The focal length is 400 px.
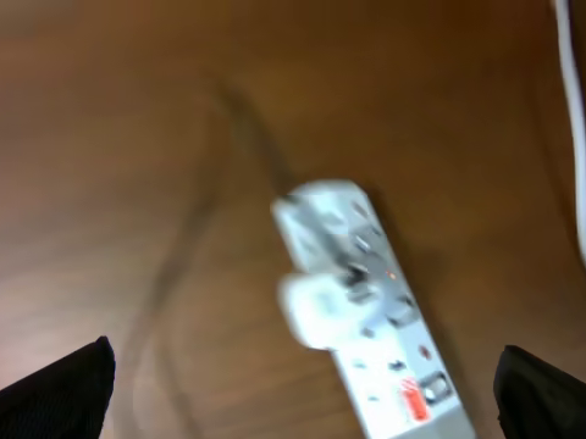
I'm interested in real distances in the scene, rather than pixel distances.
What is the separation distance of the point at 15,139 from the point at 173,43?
171 mm

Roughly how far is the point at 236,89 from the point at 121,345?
0.23 meters

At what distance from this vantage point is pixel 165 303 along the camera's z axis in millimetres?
318

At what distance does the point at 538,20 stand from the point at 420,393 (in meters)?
0.32

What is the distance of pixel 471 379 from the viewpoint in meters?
0.28

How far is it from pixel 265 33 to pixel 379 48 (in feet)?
0.34

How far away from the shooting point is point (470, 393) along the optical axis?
0.28 meters

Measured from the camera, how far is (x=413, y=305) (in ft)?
0.90

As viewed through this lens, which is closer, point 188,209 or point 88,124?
point 188,209

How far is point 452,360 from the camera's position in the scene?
28.1 cm

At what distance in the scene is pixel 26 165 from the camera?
36.2 cm

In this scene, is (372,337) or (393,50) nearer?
(372,337)

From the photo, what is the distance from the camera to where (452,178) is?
30.9 cm

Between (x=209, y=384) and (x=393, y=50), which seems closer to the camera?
(x=209, y=384)

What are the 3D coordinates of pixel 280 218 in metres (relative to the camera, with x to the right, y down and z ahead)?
(-0.010, 0.000, 0.320)

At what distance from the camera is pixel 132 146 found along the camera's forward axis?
13.85 inches

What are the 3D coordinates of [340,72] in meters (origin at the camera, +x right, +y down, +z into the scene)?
(0.041, -0.128, 0.342)
